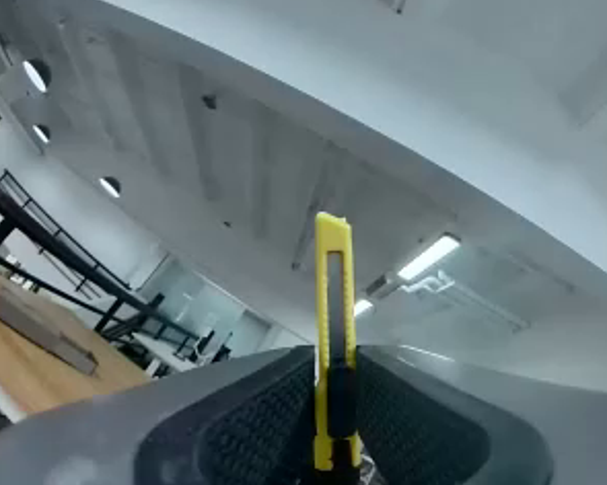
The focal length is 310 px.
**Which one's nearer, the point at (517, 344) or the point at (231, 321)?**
The point at (517, 344)

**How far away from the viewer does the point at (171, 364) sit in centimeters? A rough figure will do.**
271 cm

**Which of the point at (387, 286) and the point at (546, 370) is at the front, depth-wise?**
The point at (546, 370)

